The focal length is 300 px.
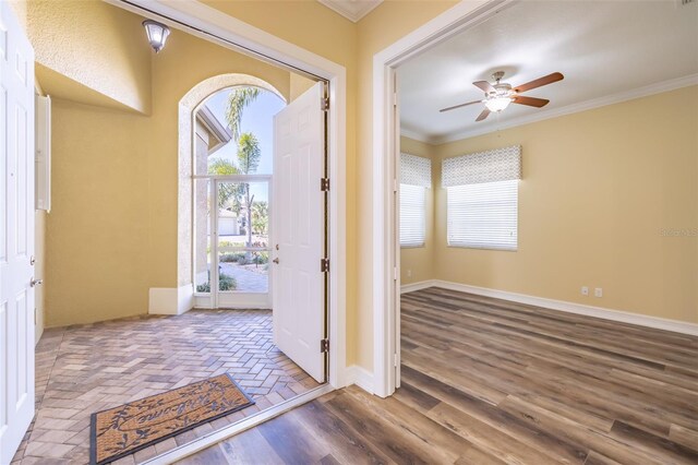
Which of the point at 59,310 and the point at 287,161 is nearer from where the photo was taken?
the point at 287,161

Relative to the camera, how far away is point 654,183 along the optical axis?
151 inches

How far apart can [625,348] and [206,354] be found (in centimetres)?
433

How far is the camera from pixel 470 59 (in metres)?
3.30

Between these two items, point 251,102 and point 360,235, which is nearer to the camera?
point 360,235

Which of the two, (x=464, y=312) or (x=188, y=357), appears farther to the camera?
(x=464, y=312)

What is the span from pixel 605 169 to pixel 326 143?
421 centimetres

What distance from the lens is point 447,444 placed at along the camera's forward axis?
1.75 m

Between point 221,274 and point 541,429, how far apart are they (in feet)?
13.8

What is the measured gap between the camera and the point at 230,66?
4.16 meters

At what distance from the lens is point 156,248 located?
4188 millimetres

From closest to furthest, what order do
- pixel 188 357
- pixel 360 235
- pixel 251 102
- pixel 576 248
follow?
pixel 360 235 → pixel 188 357 → pixel 576 248 → pixel 251 102

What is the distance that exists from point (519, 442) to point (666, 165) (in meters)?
4.13

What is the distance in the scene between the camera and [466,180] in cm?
567

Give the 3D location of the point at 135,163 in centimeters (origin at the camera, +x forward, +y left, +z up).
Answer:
(412, 292, 95)

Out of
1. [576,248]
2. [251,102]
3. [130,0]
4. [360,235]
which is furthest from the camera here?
[251,102]

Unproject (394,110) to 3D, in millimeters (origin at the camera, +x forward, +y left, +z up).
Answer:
(2232, -336, 904)

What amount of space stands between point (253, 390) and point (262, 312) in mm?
2144

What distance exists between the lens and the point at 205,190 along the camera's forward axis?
476 cm

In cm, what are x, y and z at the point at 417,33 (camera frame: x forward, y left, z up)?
(197, -45, 130)

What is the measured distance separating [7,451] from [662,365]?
4838 millimetres

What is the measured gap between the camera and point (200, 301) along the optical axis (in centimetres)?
455

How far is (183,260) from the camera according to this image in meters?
4.30
